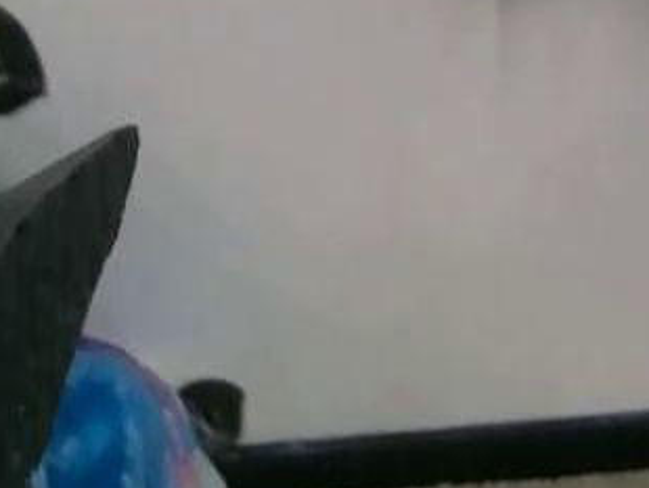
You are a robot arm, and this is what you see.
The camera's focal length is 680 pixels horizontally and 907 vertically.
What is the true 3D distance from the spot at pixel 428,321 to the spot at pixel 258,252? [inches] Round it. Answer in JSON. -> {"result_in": 6}
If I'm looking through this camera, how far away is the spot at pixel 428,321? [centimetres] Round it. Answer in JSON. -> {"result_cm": 62}
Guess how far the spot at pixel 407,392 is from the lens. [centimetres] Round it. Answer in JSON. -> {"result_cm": 65}
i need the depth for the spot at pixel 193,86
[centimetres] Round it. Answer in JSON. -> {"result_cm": 52}
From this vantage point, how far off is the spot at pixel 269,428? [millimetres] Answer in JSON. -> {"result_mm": 662}
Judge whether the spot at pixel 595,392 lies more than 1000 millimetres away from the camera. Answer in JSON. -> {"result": false}
